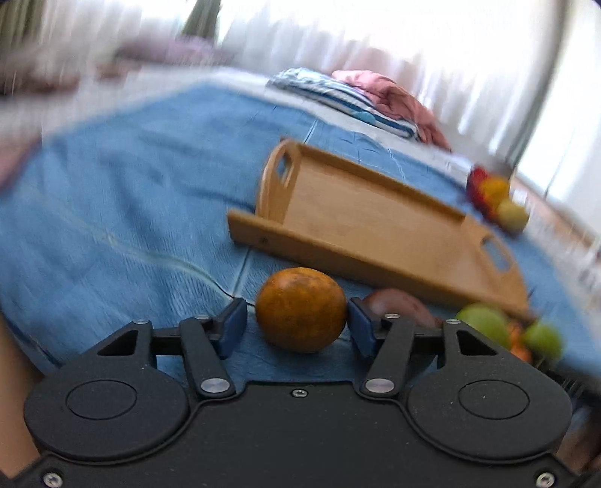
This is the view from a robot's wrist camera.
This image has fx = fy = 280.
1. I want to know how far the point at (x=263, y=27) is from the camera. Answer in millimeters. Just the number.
1377
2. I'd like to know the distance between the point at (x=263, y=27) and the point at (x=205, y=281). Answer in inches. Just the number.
71.0
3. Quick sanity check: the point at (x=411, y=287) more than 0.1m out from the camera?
yes
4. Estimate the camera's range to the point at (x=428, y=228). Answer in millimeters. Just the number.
371
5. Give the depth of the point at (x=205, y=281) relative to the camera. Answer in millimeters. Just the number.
167
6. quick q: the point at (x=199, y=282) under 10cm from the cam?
no
